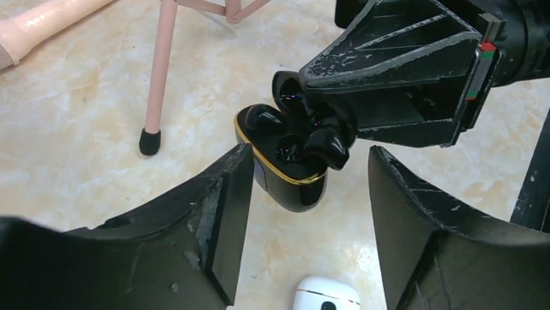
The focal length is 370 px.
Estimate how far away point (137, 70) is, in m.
0.428
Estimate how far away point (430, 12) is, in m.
0.189
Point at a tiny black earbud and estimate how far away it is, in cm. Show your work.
Location: (325, 146)
Opposite edges: (309, 137), (349, 155)
Size in the image = sqrt((349 - 309)^2 + (155 - 137)^2) = 44 px
True size ≈ 1.7 cm
Depth = focal length * true size / size in the image = 370 * 1.7 / 44 = 14.3 cm
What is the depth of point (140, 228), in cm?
6.8
